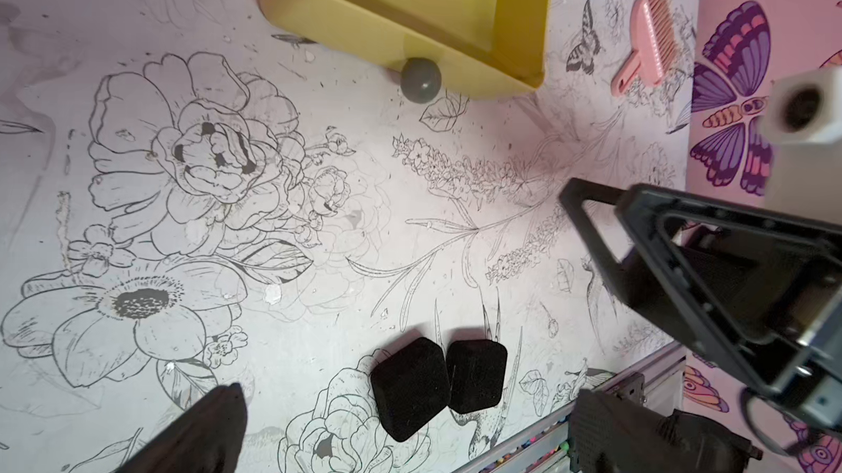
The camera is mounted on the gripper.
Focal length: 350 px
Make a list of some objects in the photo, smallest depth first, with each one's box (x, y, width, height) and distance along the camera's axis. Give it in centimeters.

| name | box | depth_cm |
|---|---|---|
| black block | [370, 337, 80, 105] | 26.3 |
| black block | [446, 340, 62, 74] | 30.4 |

